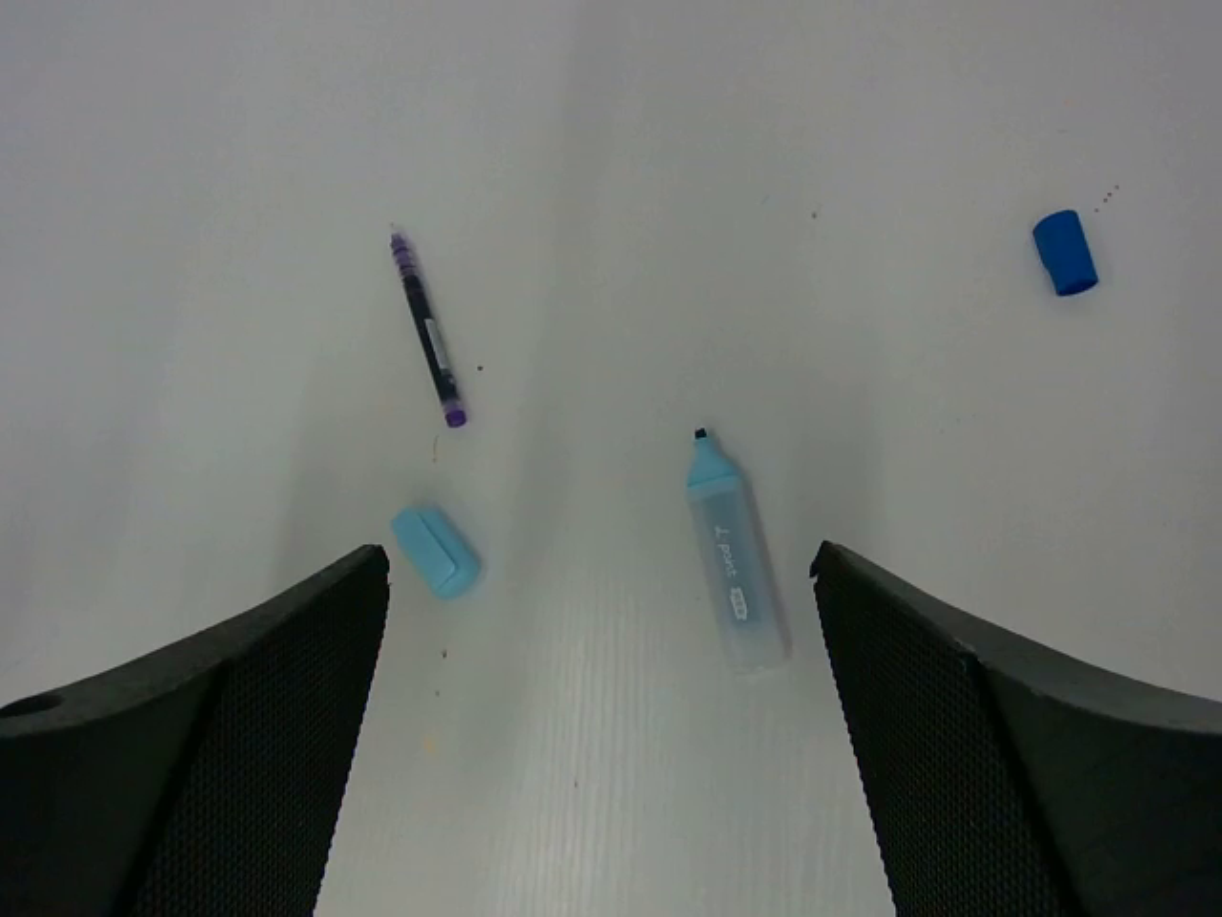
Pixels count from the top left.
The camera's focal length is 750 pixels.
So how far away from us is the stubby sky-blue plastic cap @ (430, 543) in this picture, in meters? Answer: 0.338
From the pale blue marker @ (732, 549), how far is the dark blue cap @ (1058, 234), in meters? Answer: 0.181
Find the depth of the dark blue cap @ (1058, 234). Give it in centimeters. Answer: 29.5
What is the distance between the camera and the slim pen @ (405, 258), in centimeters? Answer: 39.0
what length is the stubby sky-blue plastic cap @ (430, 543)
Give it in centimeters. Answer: 4.7
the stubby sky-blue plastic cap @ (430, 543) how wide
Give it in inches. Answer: 1.0
